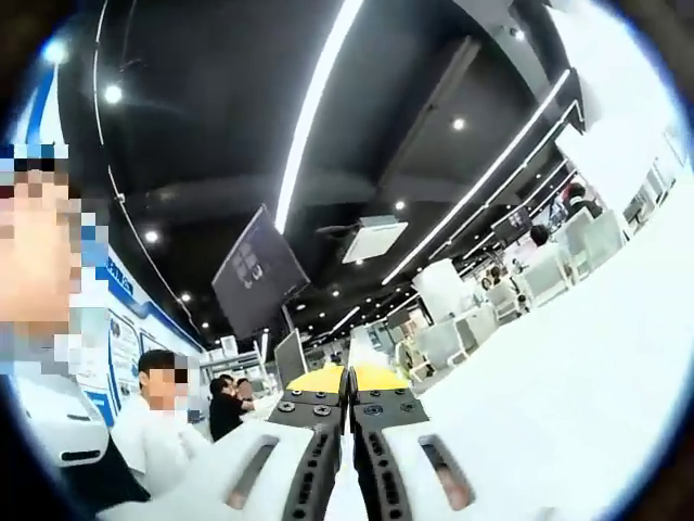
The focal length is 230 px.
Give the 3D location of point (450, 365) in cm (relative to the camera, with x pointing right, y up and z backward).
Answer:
(115.5, -114.0, -219.2)

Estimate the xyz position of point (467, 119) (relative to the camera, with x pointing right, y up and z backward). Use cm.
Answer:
(166.1, 197.6, -236.7)

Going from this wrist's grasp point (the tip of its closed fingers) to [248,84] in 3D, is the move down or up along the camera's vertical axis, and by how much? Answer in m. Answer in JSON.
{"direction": "up", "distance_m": 1.607}

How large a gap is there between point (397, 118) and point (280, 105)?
1.310 metres

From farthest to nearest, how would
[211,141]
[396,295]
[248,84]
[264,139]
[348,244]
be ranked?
[396,295] > [348,244] > [264,139] > [211,141] > [248,84]

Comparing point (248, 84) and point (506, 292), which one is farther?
point (506, 292)

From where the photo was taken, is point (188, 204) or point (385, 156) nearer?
point (188, 204)

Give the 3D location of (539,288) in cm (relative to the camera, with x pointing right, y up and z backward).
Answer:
(182.3, -23.5, -159.0)

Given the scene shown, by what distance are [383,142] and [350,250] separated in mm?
1779

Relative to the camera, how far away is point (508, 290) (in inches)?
112.80

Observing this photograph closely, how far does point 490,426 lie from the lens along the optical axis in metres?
0.302

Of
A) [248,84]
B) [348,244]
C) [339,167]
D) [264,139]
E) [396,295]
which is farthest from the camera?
[396,295]

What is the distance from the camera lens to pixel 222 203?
2329mm

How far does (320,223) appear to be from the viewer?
3.299 meters

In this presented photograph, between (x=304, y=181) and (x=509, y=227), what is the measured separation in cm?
267.8

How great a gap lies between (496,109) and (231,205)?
3916mm

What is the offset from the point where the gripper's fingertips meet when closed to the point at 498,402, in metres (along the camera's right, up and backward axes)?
(0.344, -0.271, -0.248)

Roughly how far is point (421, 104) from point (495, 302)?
3031mm

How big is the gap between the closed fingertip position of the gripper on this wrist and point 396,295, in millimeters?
5538

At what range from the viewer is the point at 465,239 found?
212.09 inches

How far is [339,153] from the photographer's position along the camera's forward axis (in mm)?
2385

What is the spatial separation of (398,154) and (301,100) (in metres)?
1.431

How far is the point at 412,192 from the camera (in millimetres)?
3416

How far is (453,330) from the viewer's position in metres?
2.309

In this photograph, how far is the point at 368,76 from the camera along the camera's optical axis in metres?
1.645

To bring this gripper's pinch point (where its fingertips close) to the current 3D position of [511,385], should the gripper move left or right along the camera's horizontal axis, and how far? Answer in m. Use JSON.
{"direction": "right", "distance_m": 0.403}

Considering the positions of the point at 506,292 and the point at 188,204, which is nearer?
the point at 188,204
